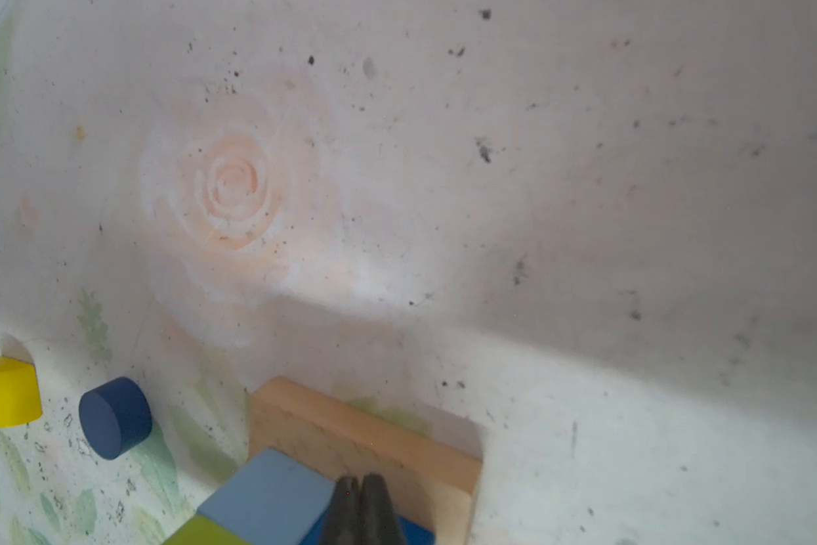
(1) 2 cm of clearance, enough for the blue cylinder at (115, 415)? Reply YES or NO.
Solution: NO.
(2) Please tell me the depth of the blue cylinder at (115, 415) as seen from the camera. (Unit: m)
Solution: 0.19
